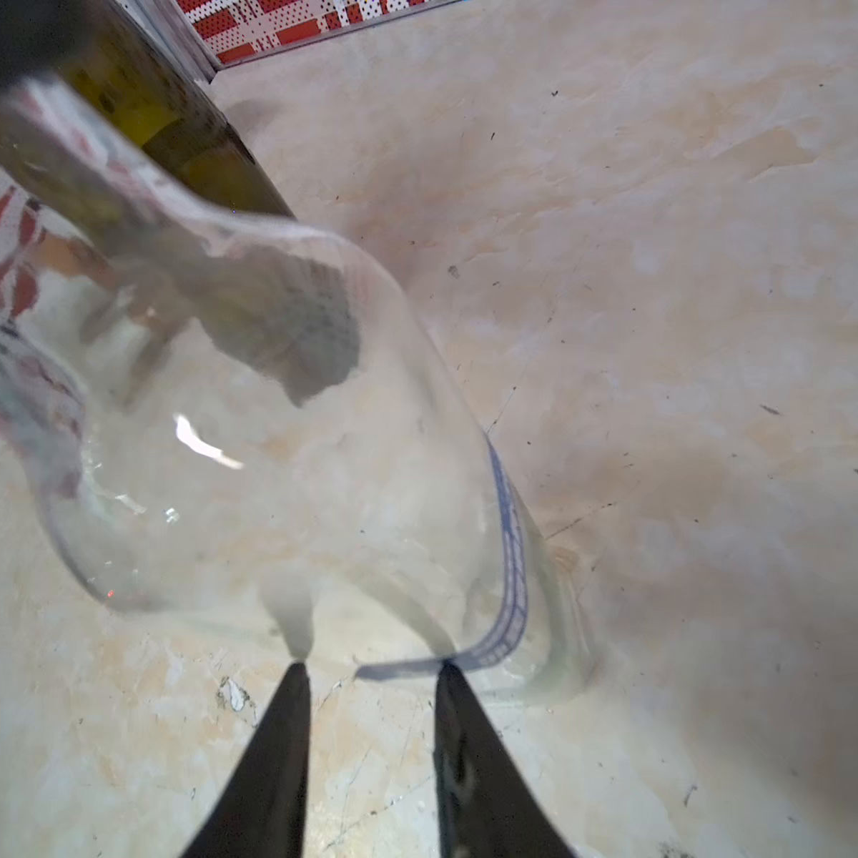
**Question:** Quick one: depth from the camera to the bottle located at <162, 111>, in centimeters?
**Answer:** 20 centimetres.

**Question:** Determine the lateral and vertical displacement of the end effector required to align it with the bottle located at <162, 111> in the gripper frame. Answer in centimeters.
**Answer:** Left by 8 centimetres, up by 11 centimetres.

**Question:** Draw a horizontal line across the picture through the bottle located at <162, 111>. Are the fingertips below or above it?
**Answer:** Below.

